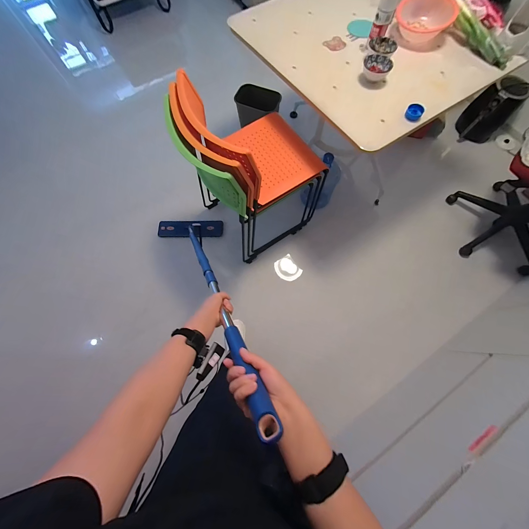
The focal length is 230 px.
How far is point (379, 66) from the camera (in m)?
0.872
